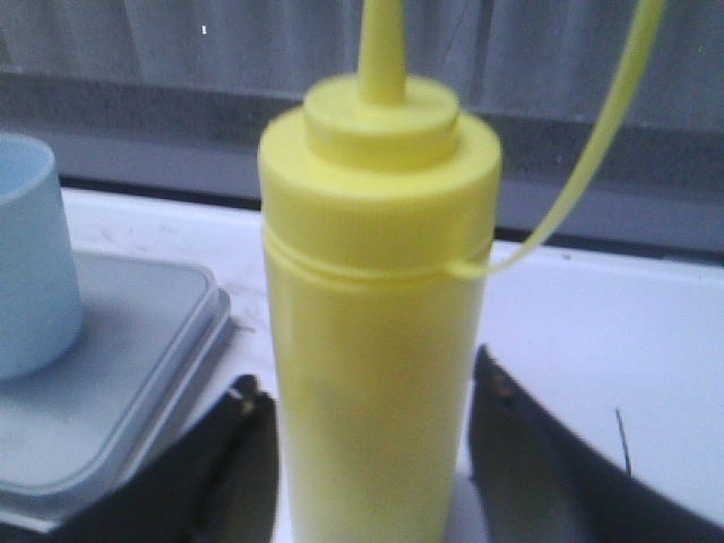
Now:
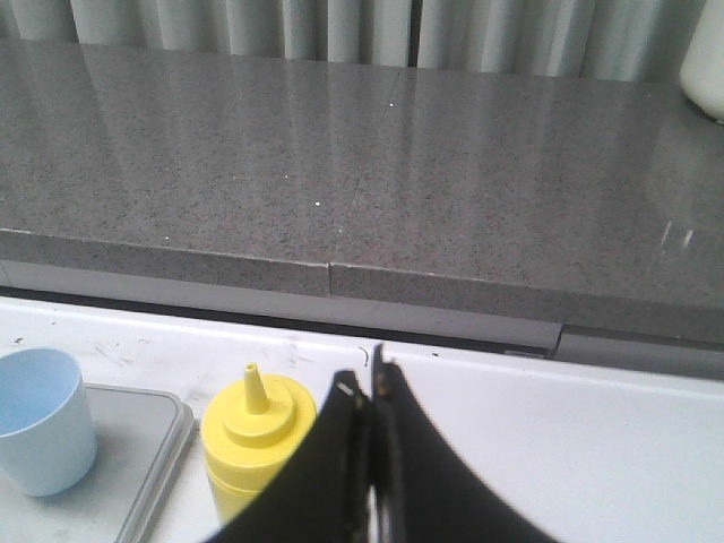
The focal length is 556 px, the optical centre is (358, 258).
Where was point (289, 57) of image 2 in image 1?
out of view
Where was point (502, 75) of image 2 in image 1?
out of view
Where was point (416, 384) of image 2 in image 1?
[547, 288]
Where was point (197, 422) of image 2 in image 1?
[235, 318]
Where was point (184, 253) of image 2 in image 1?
[224, 101]
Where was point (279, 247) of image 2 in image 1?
hidden
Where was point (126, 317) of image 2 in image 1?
[143, 203]
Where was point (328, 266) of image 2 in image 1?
hidden
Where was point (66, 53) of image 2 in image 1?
out of view
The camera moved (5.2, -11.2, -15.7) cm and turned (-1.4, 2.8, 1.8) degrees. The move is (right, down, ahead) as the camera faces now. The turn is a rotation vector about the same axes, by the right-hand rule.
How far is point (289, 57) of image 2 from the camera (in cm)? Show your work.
Match in image 1: out of view, so can't triangulate
Estimated depth ≈ 108.2 cm
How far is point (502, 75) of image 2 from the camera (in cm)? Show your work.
Match in image 1: out of view, so can't triangulate
Estimated depth ≈ 101.5 cm
